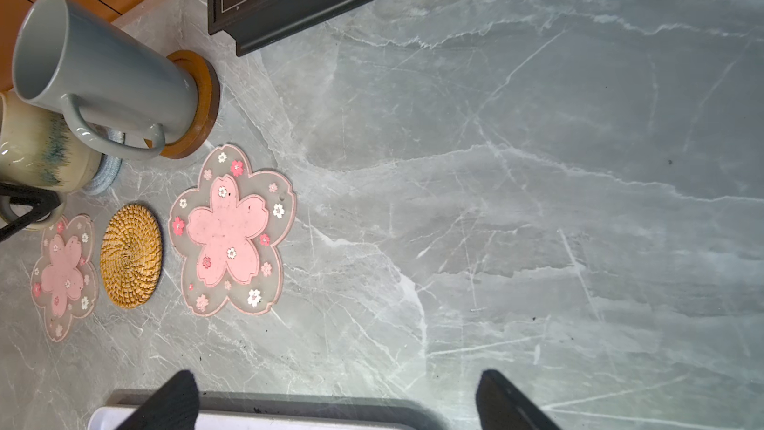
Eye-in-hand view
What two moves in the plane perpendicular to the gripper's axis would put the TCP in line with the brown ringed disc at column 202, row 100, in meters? 0.138 m to the left, then 0.038 m up
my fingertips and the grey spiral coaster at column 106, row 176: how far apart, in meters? 0.410 m
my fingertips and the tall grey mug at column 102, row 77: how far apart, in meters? 0.274 m
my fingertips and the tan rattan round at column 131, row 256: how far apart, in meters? 0.341 m
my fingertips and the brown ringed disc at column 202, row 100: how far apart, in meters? 0.300 m
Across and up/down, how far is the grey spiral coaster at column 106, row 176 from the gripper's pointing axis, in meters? 0.283 m to the left, then 0.049 m down
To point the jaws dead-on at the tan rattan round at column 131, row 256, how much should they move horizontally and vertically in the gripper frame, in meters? 0.231 m to the left, then 0.111 m down
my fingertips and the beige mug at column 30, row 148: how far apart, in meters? 0.378 m
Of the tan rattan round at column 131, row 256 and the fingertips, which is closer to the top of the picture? the tan rattan round at column 131, row 256
